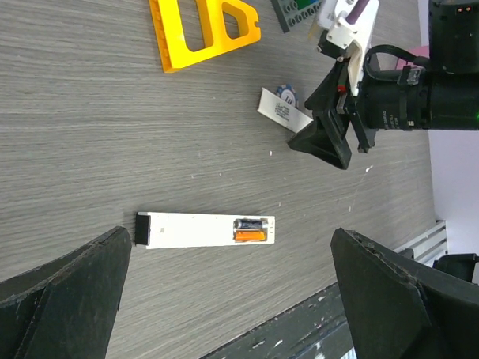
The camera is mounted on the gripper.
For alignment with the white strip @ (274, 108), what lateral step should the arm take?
The off-center distance of the white strip @ (274, 108) from the gripper centerline is 4 centimeters to the right.
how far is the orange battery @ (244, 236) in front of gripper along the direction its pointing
To be level with the orange battery @ (244, 236), the gripper must still advance 10 centimeters.
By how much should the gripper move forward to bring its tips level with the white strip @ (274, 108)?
Along the gripper's pointing direction, the white strip @ (274, 108) lies ahead of the fingertips by 25 centimeters.
